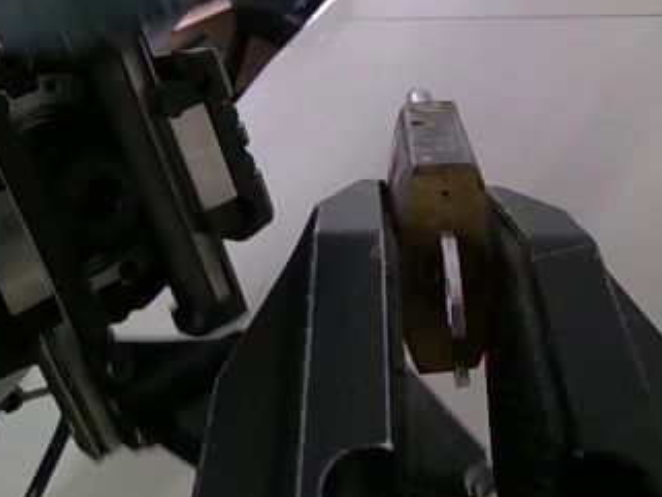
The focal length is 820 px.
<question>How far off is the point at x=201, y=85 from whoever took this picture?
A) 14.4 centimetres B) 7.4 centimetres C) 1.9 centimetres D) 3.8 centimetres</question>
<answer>A</answer>
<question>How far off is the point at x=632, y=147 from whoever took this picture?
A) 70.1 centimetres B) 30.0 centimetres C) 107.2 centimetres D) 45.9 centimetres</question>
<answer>B</answer>
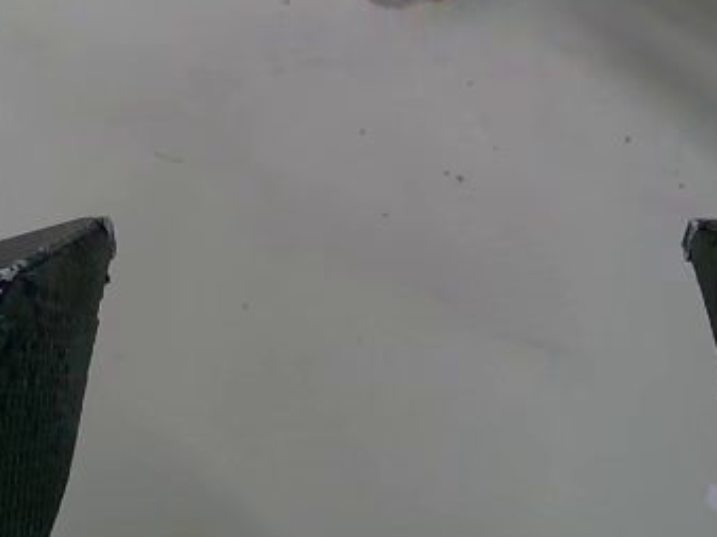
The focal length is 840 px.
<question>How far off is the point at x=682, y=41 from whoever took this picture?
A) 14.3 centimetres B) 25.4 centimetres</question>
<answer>B</answer>
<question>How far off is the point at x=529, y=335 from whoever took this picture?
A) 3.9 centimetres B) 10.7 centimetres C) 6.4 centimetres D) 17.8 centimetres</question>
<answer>D</answer>
